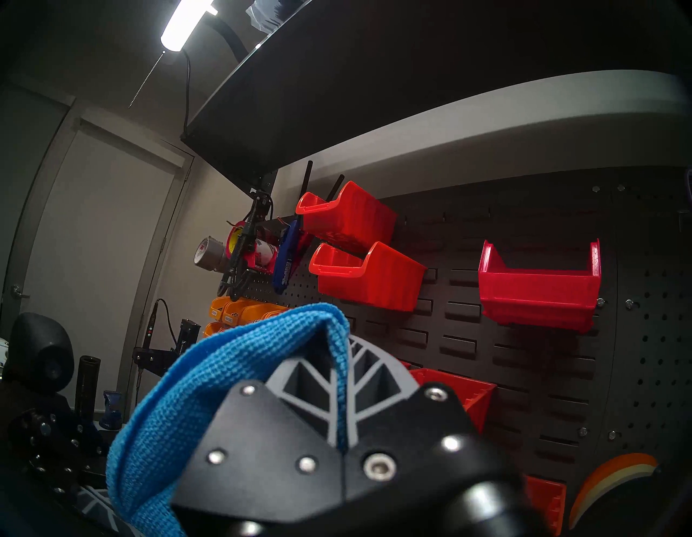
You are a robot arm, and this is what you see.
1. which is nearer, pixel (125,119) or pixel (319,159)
pixel (319,159)
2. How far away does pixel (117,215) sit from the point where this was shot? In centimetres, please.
about 176.9 cm
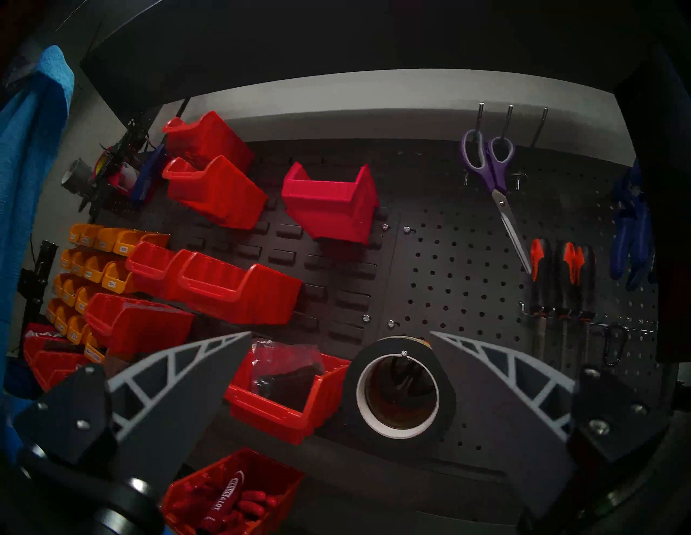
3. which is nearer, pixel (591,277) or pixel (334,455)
pixel (591,277)
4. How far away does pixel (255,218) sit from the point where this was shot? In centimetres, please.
about 49.0 cm
